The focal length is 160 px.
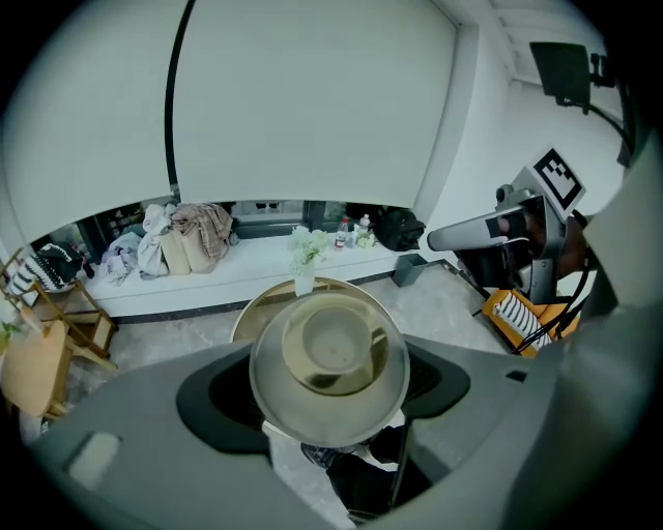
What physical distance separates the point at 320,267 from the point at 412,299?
0.941 meters

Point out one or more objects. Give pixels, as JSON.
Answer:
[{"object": "container", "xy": [328, 364]}]

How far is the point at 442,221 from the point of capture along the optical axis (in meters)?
1.289

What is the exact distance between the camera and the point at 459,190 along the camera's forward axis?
111.8 centimetres

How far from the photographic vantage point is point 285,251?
3.191 feet

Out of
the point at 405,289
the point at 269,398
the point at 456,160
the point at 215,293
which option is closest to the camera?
the point at 269,398

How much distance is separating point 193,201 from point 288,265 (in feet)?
2.109

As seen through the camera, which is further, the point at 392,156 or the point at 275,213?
the point at 275,213

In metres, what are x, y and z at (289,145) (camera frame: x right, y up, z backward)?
(-0.208, 0.601, -0.691)

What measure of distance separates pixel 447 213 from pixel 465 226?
1538 millimetres

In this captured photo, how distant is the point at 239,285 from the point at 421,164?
5.346ft

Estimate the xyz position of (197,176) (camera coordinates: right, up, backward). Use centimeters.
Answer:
(-65.5, 42.0, -58.2)

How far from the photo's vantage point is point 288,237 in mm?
1093

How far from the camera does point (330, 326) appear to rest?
86 millimetres

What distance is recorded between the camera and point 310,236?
1.479ft

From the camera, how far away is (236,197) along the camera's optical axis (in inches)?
29.02

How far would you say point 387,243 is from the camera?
4.007ft

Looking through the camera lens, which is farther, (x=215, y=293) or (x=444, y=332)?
(x=444, y=332)
